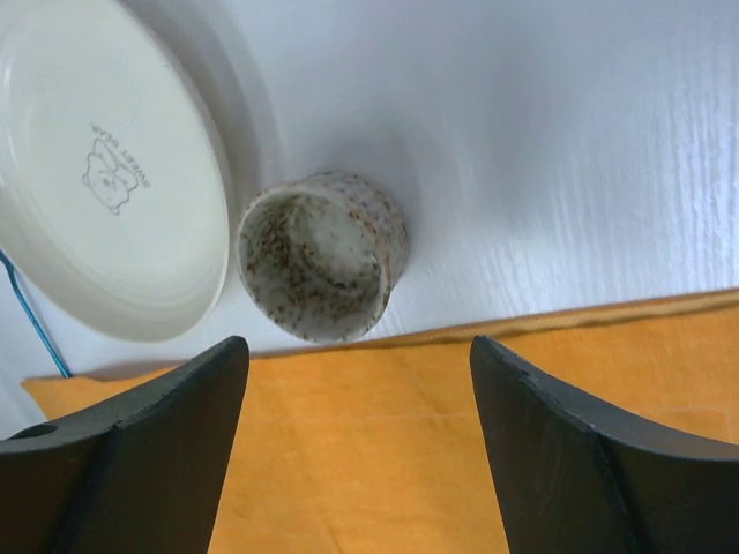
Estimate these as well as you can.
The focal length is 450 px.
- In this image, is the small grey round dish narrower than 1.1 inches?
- no
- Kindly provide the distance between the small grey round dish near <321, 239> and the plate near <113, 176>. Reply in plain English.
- Straight-line distance, the small grey round dish near <321, 239> to the plate near <113, 176>: 5.2 inches.
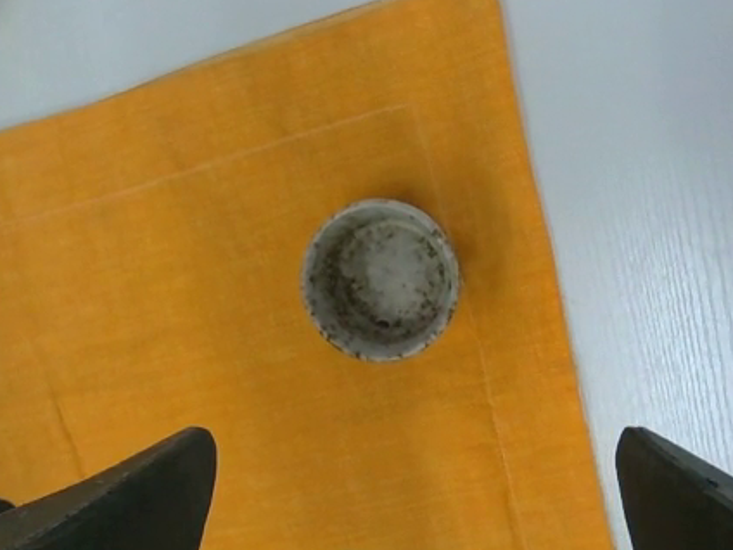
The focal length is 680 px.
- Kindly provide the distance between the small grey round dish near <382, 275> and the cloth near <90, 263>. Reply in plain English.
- Straight-line distance, the small grey round dish near <382, 275> to the cloth near <90, 263>: 6.4 inches.
